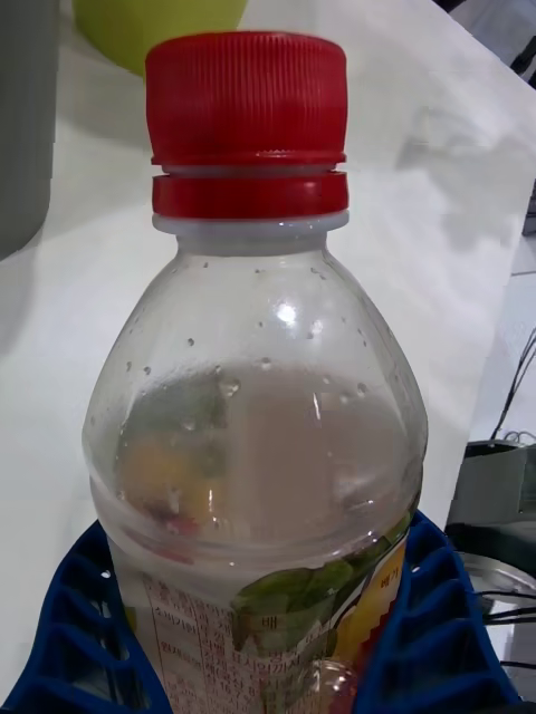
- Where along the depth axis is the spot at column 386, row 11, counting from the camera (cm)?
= 64.6
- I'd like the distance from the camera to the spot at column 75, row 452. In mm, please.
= 307
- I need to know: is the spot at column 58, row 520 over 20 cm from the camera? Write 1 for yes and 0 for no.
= 1
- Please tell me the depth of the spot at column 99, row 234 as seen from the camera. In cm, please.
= 36.6
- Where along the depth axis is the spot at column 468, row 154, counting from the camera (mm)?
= 613
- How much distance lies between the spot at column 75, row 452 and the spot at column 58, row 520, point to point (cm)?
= 4.5
